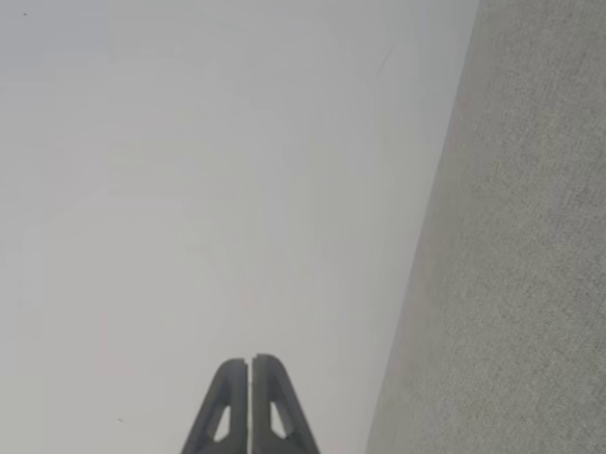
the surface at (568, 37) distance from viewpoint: 26 cm
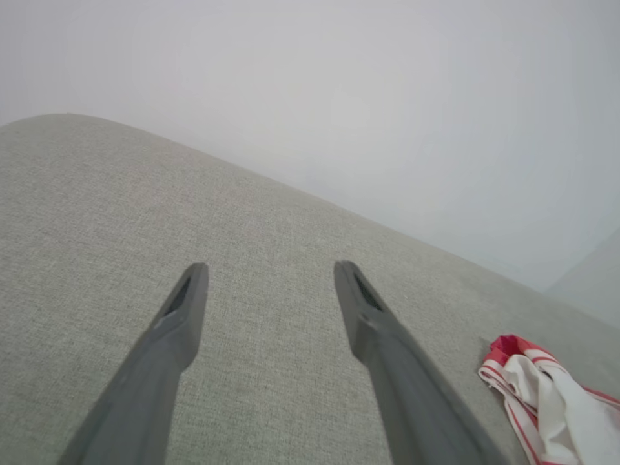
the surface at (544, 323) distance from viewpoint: 43 cm
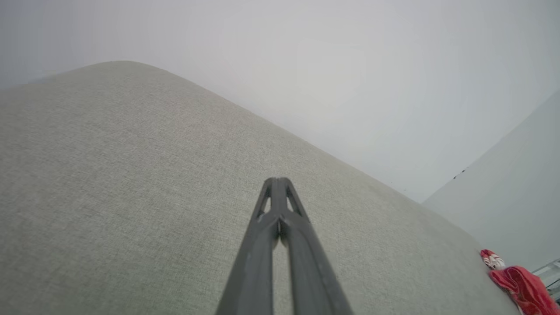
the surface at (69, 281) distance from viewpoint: 14 cm
